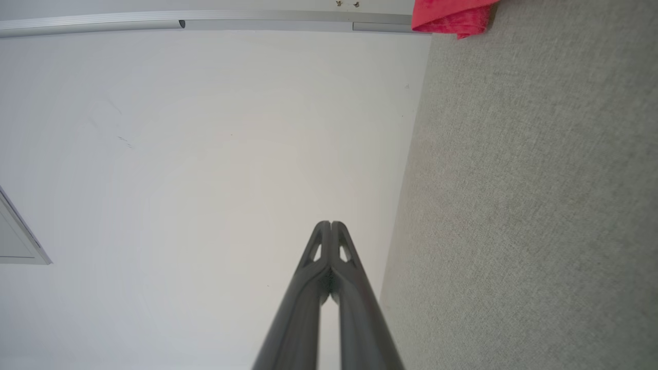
the depth at the spot at pixel 572,266 in millimeters? Use a full sentence.
=> The picture puts the spot at pixel 572,266 at a depth of 123 mm.
How far is the spot at pixel 208,301 away from the spot at pixel 204,296 in millimeters? Use a full sentence.
=> A straight line from the spot at pixel 208,301 to the spot at pixel 204,296 would be 28 mm long.
Looking at this photo, what's the depth of the spot at pixel 177,254 in millimeters? Use a full sentence.
=> The spot at pixel 177,254 appears at a camera distance of 683 mm.
Is it the case that the spot at pixel 522,145 lies farther from the camera than the spot at pixel 286,231?
=> no
How far back from the lens is the spot at pixel 107,280 in millimeters? Use a full sentence.
=> From the viewpoint of this photo, the spot at pixel 107,280 is 699 mm away.
